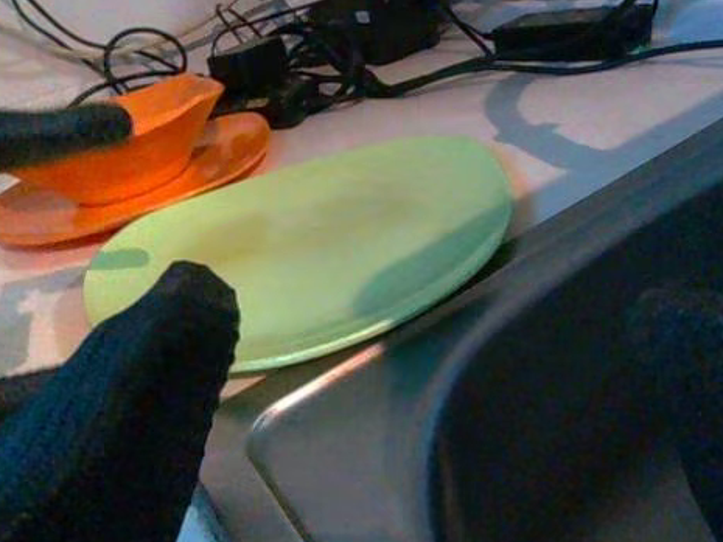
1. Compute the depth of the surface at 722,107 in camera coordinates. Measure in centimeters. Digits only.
36.3
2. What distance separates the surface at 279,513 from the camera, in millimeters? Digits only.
191
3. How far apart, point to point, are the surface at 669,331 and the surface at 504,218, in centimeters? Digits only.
20.6
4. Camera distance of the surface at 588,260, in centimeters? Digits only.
27.4
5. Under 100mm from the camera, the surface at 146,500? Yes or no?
yes
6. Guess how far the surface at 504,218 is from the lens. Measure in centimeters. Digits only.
29.0
